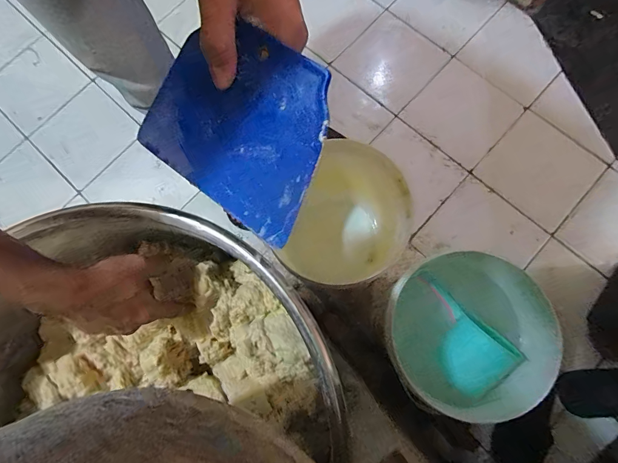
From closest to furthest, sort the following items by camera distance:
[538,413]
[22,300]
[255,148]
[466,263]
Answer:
[255,148]
[22,300]
[466,263]
[538,413]

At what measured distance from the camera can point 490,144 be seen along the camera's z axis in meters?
1.159

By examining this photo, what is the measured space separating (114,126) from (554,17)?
1663 millimetres

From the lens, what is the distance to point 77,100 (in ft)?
4.041

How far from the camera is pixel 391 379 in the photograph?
961mm

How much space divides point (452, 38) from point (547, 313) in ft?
3.452

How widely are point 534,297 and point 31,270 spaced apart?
78.5 centimetres

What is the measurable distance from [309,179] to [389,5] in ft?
4.434

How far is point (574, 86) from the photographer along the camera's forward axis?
1170 mm

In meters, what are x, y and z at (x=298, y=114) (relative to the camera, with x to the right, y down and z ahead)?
(-0.007, -0.084, 0.247)

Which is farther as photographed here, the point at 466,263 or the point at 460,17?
the point at 460,17

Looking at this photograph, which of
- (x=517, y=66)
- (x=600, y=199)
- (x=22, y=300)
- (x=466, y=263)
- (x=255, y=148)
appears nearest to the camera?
(x=255, y=148)

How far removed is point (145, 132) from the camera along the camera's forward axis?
304mm

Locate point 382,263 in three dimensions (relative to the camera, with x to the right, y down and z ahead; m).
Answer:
(0.223, 0.099, 1.048)

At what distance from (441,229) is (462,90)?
52.8 cm

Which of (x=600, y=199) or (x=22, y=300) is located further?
(x=600, y=199)

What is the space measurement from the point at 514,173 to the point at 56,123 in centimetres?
159.1

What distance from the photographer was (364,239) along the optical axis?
3.525 ft

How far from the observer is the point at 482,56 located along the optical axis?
124.4 cm

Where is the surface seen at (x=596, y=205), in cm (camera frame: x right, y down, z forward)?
(85.7, -7.8, 102.6)

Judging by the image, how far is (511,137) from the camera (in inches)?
45.91

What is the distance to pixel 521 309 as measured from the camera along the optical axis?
2.273ft

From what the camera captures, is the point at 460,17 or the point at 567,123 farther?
the point at 460,17
